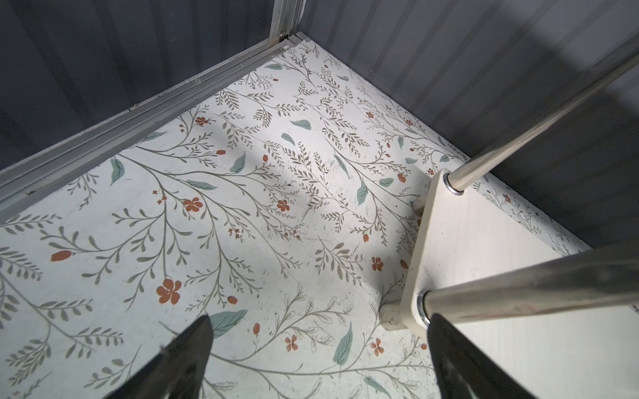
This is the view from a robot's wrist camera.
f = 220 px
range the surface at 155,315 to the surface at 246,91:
272 mm
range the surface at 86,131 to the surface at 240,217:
217 mm
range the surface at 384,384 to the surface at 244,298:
149 mm
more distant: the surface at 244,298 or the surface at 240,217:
the surface at 240,217
